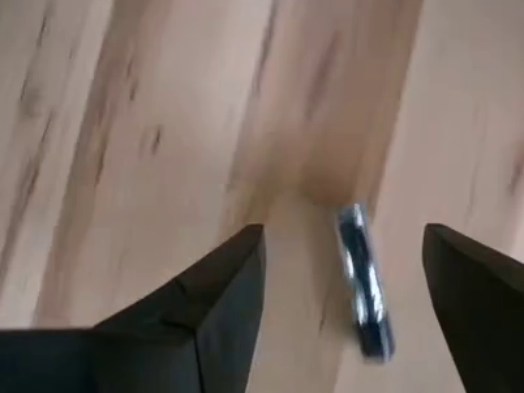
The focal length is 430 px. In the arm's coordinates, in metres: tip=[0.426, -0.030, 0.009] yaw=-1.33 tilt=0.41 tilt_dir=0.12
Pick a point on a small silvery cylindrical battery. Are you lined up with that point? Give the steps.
Small silvery cylindrical battery: at (363, 282)
Going straight down, the gripper lands at: (343, 237)
Gap right in the image ≈ 0.006 m
Gap up in the image ≈ -0.013 m
Image right, in the arm's axes = (cos(yaw), sin(yaw)) = (cos(-1.33), sin(-1.33)) = (0.238, -0.971)
Image up, in the arm's axes = (-sin(yaw), cos(yaw)) = (0.971, 0.238)
Move = gap right * image right + gap up * image up = 0.006 * (0.238, -0.971) + (-0.013) * (0.971, 0.238) = (-0.011, -0.009) m
Goal = tip + move = (0.426, -0.030) + (-0.011, -0.009) = (0.415, -0.039) m
Length of the move = sqrt((-0.011)^2 + (-0.009)^2) = 0.014 m
Lined up (within 0.02 m)? 0.014 < 0.02, so yes
